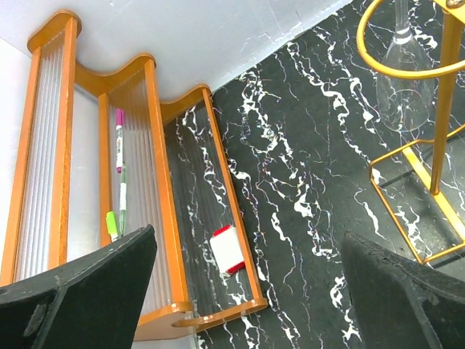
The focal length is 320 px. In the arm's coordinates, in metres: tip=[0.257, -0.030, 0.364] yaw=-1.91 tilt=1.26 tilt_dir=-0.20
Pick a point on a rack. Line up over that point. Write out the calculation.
Rack: pixel (35, 246)
Where the gripper would land: (351, 287)
Offset right in the picture ≈ -0.304 m
Offset up in the picture ≈ 0.034 m
Picture right, in the arm's axes = (cos(yaw), sin(yaw)) = (cos(-1.91), sin(-1.91)) = (-0.333, -0.943)
Picture up, in the arm's axes = (-sin(yaw), cos(yaw)) = (0.943, -0.333)
Move = offset right × picture right + offset up × picture up = -0.304 × (-0.333, -0.943) + 0.034 × (0.943, -0.333) = (0.133, 0.275) m
New position = tip + move = (0.257, -0.030) + (0.133, 0.275) = (0.390, 0.245) m
Distance to move = √(0.133² + 0.275²) = 0.305 m
Lined up before moving (within 0.02 m)? 0.305 ≥ 0.02, so no
